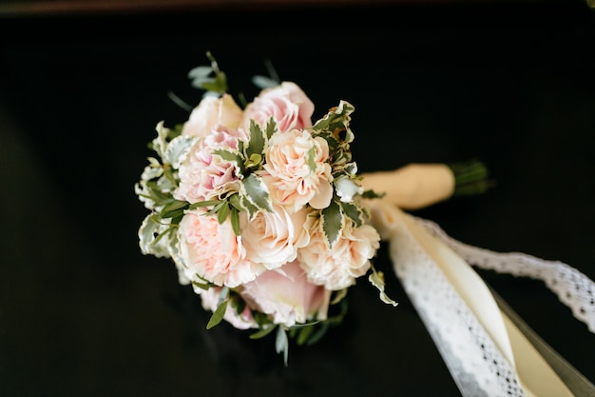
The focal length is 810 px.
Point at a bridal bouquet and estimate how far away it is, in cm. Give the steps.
Pixel: (260, 209)
Endpoints: (192, 72), (323, 332)
Size in pixels = √((323 - 192)² + (332 - 72)²) = 291 px
Real size ≈ 22.6 cm
Depth = focal length × real size / size in pixels = 810 × 22.6 / 291 = 62.9 cm
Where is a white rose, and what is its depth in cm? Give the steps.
Pixel: (287, 295)
Endpoints: (243, 286), (328, 305)
Size in pixels = √((328 - 243)² + (305 - 286)²) = 87 px
Real size ≈ 7.1 cm
Depth = focal length × real size / size in pixels = 810 × 7.1 / 87 = 66.1 cm
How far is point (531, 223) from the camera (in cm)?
84.0
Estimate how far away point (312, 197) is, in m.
0.605
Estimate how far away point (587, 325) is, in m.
0.738
